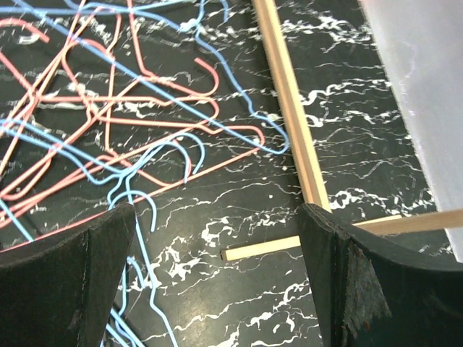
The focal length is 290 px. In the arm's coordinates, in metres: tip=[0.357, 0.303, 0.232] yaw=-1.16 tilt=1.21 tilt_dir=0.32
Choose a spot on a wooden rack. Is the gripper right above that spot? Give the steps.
Wooden rack: pixel (307, 166)
Spot straight below the gripper: (178, 243)
Error right in the picture ≈ 0.163 m
Error up in the picture ≈ 0.100 m
Picture right, in the arm's axes = (cos(yaw), sin(yaw)) = (cos(-1.16), sin(-1.16)) = (0.399, -0.917)
Picture up, in the arm's axes = (-sin(yaw), cos(yaw)) = (0.917, 0.399)
Move = error right × picture right + error up × picture up = 0.163 × (0.399, -0.917) + 0.100 × (0.917, 0.399) = (0.157, -0.110) m
Target = tip + move = (0.357, 0.303) + (0.157, -0.110) = (0.514, 0.193) m
Distance to move = √(0.157² + (-0.110)²) = 0.192 m
Lined up (within 0.02 m)? 0.192 ≥ 0.02, so no
